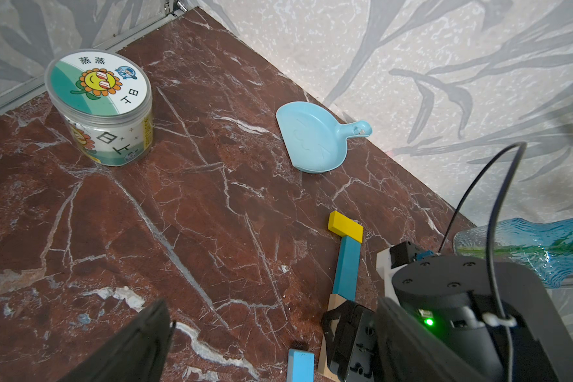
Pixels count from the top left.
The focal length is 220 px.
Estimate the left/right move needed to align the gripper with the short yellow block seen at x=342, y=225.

right 12.0 centimetres

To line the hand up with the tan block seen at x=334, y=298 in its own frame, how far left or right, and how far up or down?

right 9.0 centimetres, then down 18.4 centimetres

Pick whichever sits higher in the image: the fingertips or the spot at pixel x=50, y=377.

the fingertips

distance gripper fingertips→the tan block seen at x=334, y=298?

approx. 25.1 centimetres

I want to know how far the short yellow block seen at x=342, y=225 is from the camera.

approx. 36.4 centimetres

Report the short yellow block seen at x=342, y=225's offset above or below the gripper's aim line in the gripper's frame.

down 13.2 centimetres

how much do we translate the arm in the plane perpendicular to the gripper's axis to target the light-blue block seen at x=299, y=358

right 3.4 centimetres, then down 19.6 centimetres

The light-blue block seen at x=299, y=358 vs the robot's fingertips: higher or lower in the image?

lower

